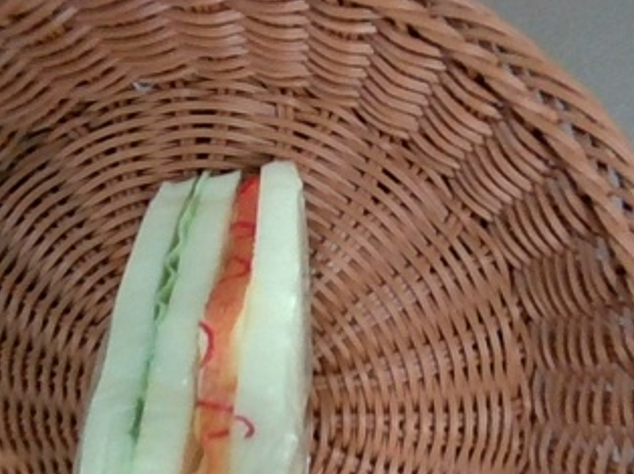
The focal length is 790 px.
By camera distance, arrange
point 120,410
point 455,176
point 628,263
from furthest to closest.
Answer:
point 455,176 → point 628,263 → point 120,410

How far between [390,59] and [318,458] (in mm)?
133

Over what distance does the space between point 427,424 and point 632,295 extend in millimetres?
82

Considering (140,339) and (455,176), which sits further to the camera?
(455,176)

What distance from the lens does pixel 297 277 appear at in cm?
21.3

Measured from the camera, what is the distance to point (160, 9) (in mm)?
225

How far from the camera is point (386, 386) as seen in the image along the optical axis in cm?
26.4

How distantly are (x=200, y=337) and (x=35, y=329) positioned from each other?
9.2 cm

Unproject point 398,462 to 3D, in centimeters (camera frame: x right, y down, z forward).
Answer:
(2.8, 7.8, 26.6)

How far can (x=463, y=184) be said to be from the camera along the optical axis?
0.249 m

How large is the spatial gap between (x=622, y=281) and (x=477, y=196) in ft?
0.166

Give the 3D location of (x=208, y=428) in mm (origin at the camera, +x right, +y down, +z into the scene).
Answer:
(-26, 46, 182)

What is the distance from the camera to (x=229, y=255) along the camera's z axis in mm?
216

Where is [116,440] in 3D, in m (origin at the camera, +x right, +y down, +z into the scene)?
(-0.048, 0.049, 0.182)

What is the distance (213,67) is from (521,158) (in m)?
0.098

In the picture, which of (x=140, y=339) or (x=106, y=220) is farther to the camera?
(x=106, y=220)

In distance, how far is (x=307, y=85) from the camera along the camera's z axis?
249 mm

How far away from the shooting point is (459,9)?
0.698 ft

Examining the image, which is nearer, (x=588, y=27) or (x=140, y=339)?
(x=140, y=339)

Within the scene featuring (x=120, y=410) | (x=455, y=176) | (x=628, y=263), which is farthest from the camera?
(x=455, y=176)

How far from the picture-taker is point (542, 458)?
25.7cm

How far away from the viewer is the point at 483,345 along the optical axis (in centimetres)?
26.1

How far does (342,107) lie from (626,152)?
8.5cm
